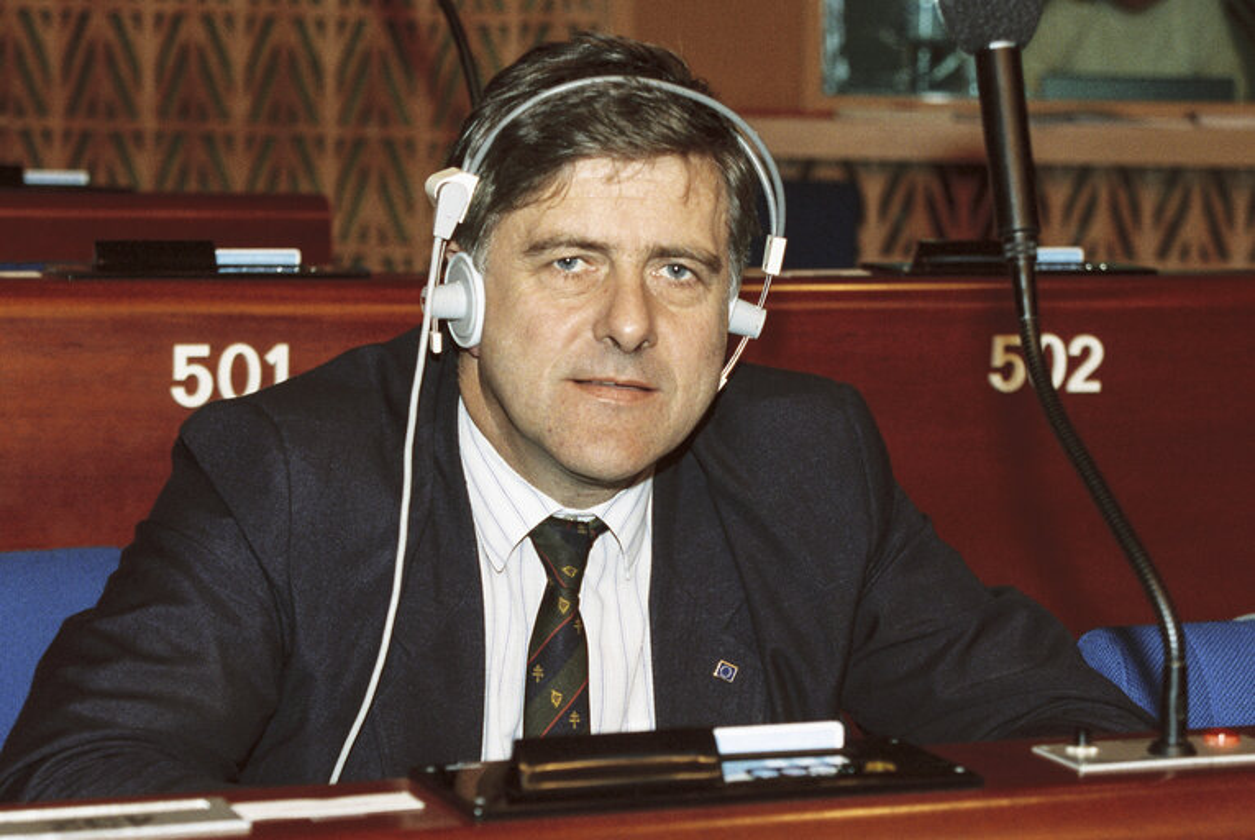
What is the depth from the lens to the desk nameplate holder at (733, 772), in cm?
149.5
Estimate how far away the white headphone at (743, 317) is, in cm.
188.5
